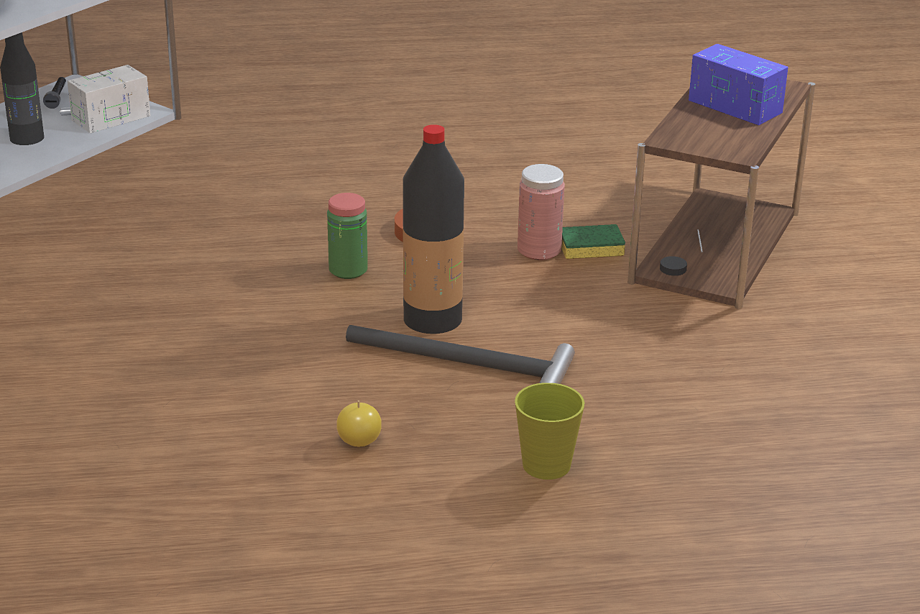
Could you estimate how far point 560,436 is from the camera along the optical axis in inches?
84.02

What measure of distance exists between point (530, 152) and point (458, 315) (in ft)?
1.997

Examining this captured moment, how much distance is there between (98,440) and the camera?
2.241 meters

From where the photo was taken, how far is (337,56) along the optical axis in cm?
338.5

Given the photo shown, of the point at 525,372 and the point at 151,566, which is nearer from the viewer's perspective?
the point at 151,566

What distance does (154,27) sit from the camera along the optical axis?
3.504m

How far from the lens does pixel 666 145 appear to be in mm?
2497

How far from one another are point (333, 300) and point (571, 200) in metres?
0.511

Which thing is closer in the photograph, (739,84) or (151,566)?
(151,566)

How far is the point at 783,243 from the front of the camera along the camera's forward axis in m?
2.736

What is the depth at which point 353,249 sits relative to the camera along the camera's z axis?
2.587 metres

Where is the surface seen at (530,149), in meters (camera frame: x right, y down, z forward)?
(0.127, -0.284, 3.027)

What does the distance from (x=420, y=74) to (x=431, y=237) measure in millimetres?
981

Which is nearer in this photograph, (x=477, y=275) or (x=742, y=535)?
(x=742, y=535)

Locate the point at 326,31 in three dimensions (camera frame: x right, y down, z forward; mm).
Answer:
(-277, -572, 3496)

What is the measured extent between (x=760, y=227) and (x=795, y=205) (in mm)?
95

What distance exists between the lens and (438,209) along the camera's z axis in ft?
7.799
